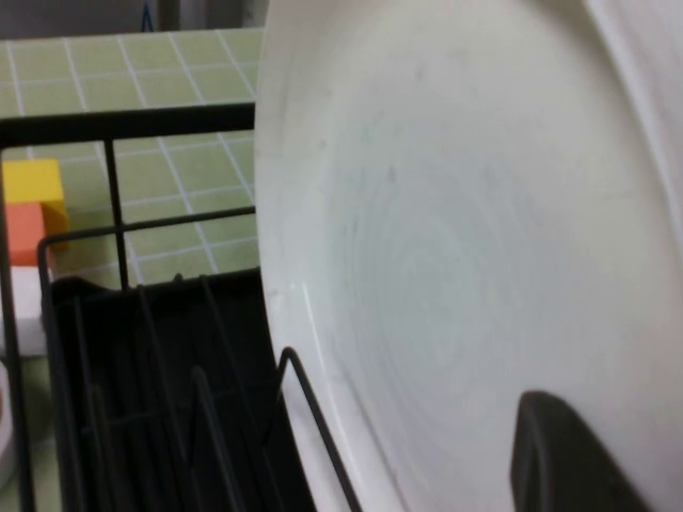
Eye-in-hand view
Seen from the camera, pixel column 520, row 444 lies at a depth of 11.3 cm.
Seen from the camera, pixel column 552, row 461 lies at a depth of 9.0 cm.
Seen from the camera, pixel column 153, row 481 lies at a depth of 24.3 cm.
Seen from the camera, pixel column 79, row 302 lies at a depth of 28.9 cm.
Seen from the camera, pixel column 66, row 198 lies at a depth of 35.4 cm.
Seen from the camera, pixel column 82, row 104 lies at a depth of 40.7 cm.
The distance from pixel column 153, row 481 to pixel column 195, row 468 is 1.6 cm.
